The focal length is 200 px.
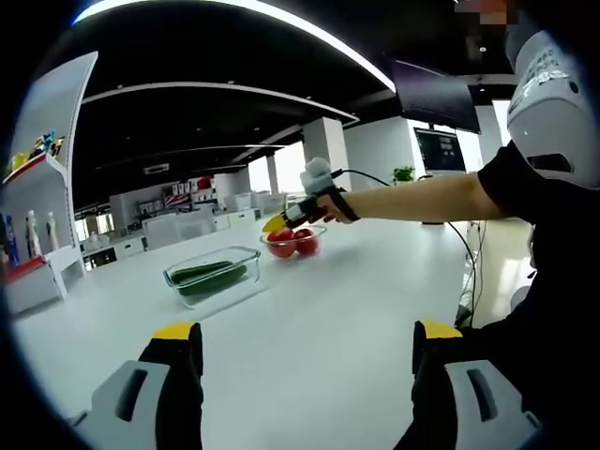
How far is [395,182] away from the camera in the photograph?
271.7 centimetres

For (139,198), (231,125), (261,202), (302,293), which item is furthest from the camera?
(139,198)

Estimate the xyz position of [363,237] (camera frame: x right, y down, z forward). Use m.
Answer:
(0.174, 0.030, 0.591)

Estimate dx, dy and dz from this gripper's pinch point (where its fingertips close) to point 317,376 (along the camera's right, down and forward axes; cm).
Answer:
(1.3, 9.5, 3.0)

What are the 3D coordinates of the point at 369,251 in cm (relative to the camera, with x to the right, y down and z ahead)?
(15.6, 5.9, 47.0)

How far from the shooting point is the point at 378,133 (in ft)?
14.418

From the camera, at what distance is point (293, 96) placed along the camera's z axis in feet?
9.914

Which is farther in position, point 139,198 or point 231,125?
point 139,198

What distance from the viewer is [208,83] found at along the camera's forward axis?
6.668 ft

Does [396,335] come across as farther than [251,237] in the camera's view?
No

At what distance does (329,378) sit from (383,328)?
0.094 metres

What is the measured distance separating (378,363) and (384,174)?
5.007 metres

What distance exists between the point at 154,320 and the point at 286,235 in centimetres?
34.7

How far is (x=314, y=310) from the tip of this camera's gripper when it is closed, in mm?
164

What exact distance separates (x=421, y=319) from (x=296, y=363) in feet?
0.529

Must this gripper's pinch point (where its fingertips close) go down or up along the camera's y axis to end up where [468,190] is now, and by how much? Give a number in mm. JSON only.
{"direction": "up", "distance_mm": 117}

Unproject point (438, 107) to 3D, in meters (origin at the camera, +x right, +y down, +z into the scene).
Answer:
(0.627, -0.573, 0.654)

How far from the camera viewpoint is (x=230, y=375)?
15.7 cm

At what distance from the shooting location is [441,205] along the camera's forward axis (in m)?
0.305

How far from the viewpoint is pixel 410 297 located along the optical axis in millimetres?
254

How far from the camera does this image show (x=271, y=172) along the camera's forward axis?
579.2 cm

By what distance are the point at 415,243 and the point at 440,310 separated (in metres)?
0.295

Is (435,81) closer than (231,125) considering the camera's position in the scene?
Yes

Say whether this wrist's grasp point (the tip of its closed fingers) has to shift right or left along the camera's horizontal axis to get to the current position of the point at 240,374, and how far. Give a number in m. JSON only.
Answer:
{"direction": "left", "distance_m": 0.068}

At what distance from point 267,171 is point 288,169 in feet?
2.136

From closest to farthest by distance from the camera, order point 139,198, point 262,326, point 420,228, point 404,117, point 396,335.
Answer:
point 396,335 → point 262,326 → point 420,228 → point 404,117 → point 139,198

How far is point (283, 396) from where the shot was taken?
132 millimetres
